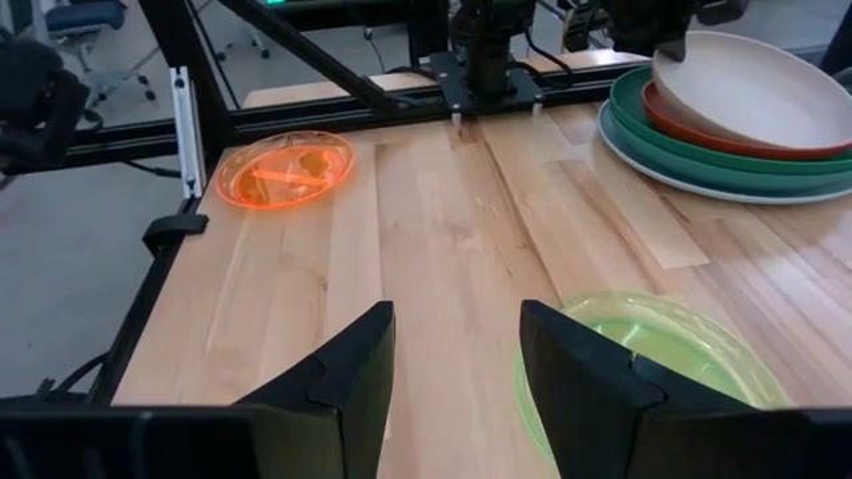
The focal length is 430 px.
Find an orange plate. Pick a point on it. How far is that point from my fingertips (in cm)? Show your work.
Where the fingertips would meet: at (465, 316), depth ≈ 10.9 cm
Orange plate: at (290, 166), depth ≈ 49.8 cm
Ahead = object depth - fingertip depth = 49.8 - 10.9 = 38.9 cm
Right of the fingertips ≈ -16.3 cm
Down from the fingertips ≈ -10.6 cm
Total distance = sqrt(ahead^2 + right^2 + down^2) = sqrt(38.9^2 + (-16.3)^2 + (-10.6)^2) = 43.5 cm
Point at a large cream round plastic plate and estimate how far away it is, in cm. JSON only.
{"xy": [752, 93], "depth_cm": 44.0}
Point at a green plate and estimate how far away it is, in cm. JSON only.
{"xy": [626, 95], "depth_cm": 47.8}
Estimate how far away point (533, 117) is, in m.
0.546
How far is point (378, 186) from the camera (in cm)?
46.1
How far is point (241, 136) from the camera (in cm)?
54.7
